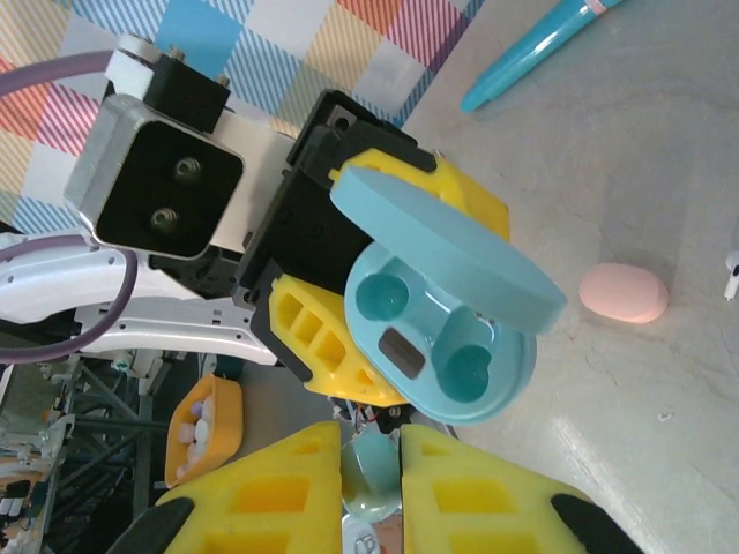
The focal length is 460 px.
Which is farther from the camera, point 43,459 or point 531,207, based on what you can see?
point 43,459

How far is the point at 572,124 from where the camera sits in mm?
438

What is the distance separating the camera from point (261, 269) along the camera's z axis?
17.8 centimetres

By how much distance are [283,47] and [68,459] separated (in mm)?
3578

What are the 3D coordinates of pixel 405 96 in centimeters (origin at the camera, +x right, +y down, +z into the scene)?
(6.6, -28.7, 71.1)

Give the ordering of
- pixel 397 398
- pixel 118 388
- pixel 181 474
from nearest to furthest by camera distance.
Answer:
pixel 397 398 < pixel 181 474 < pixel 118 388

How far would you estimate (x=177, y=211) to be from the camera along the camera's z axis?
14.6cm

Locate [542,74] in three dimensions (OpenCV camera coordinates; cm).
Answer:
(19.2, -22.1, 48.7)

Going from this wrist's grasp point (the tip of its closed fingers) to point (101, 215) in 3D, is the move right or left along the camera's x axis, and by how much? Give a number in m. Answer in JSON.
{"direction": "left", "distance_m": 0.077}

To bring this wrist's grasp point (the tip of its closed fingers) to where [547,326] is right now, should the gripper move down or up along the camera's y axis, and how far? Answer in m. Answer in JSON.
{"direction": "up", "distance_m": 0.026}

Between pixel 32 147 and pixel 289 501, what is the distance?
0.659m

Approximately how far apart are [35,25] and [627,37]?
632mm

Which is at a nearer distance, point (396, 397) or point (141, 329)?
point (396, 397)

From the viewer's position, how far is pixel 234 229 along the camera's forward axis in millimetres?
188

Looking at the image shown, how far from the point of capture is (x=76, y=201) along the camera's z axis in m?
0.134

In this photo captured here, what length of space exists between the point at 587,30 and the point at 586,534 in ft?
1.730

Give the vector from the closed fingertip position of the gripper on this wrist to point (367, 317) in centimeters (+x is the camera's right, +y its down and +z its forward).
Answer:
(0.0, -2.4, 4.0)

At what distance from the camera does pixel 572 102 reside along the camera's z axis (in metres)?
0.445

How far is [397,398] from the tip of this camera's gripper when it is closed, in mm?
38

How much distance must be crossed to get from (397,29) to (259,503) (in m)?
0.698

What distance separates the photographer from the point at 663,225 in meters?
0.347

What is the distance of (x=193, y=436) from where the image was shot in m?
0.921

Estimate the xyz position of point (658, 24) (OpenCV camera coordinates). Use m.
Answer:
(0.258, -0.222, 0.394)

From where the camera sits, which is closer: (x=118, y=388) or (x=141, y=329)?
(x=141, y=329)

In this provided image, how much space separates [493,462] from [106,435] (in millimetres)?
3908

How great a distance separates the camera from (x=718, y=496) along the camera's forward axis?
28.0 cm

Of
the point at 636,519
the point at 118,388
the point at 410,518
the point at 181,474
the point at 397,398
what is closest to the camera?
the point at 410,518
